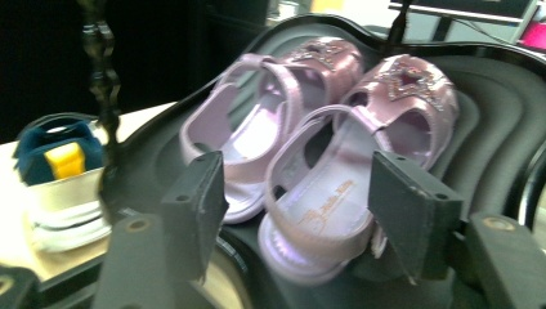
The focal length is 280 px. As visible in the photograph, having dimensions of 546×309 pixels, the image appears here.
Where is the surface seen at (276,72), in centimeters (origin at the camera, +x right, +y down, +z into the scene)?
(0.2, -4.9, 16.9)

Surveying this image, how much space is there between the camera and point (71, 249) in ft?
0.84

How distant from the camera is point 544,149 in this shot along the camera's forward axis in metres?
0.18

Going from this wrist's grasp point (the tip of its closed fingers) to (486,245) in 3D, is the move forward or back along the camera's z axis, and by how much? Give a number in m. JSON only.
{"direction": "back", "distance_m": 0.054}

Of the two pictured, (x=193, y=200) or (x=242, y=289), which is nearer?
(x=193, y=200)

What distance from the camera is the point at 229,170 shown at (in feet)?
0.56

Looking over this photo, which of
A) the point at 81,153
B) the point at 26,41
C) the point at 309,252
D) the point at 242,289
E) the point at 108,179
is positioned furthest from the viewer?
the point at 26,41

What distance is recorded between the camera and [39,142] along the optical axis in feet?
0.90

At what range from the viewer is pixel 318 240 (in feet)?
0.39

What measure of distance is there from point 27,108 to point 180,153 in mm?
1207

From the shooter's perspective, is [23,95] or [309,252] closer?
[309,252]

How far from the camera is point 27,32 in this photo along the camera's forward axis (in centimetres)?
97.3

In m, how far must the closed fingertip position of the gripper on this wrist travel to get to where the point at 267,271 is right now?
0.07

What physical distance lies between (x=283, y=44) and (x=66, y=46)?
3.731 ft

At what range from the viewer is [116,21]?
4.462 ft

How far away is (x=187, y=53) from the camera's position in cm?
169.1

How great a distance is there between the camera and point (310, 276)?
145 millimetres

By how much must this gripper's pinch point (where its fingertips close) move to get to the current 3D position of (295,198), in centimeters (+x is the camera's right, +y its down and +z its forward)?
(0.5, 2.0, 5.3)

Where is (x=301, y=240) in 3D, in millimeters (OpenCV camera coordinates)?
(13, 37, 120)

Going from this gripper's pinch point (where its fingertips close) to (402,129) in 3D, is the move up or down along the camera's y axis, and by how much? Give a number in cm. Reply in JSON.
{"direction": "up", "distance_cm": 2.3}

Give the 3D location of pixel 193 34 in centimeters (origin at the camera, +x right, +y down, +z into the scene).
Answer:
(-46.4, -70.8, 164.4)

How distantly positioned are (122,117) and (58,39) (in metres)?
0.83

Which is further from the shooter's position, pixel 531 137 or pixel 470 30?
pixel 470 30

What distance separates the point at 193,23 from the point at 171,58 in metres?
0.24

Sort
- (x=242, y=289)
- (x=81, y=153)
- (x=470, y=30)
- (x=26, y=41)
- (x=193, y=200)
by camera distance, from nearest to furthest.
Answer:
(x=193, y=200)
(x=242, y=289)
(x=81, y=153)
(x=26, y=41)
(x=470, y=30)

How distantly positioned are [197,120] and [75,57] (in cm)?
121.7

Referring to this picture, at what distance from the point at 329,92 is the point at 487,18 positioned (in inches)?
60.07
